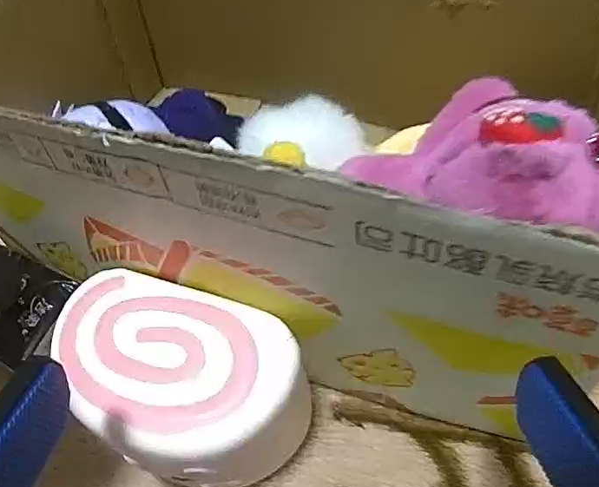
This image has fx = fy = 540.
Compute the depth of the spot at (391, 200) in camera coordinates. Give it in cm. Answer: ~9.8 centimeters.
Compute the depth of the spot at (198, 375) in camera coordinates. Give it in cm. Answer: ~14.2 centimeters.
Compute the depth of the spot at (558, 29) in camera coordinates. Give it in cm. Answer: ~18.6 centimeters.
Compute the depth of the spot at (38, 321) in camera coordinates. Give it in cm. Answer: ~19.1 centimeters.
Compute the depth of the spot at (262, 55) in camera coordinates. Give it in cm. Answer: ~25.9 centimeters.
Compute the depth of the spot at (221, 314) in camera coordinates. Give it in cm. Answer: ~15.4 centimeters.
